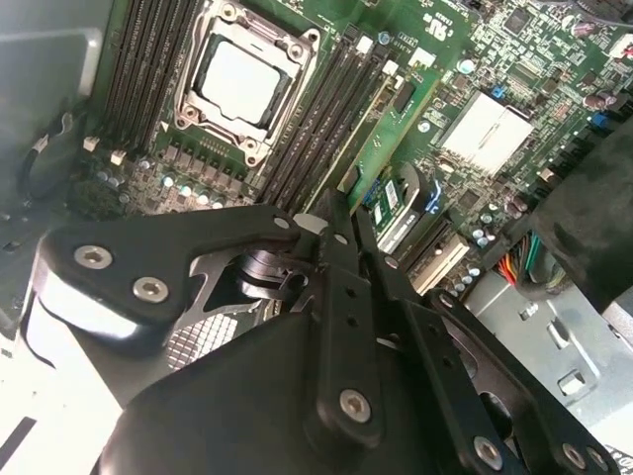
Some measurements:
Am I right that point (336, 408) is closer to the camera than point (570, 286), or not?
Yes.
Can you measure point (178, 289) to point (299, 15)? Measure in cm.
About 21.7cm, straight-line.
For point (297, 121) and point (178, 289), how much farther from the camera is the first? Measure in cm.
Depth difference is 19.1cm.
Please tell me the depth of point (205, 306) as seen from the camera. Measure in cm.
The camera is 10.2cm from point (205, 306).
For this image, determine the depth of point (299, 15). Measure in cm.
Approximately 23.8cm.
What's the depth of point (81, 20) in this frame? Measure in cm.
I'd say 22.8cm.
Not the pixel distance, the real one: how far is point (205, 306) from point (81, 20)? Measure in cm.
Approximately 22.0cm.
